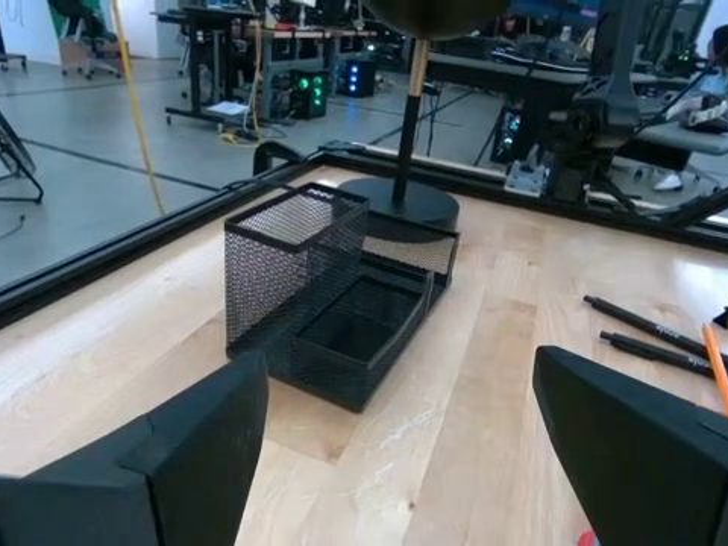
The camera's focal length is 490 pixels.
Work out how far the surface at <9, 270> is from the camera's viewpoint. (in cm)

About 202.9 cm.

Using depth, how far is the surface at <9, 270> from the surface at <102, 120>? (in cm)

About 278.5 cm.

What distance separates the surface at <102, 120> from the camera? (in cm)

About 431.7 cm.

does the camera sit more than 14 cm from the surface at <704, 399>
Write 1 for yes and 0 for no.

1

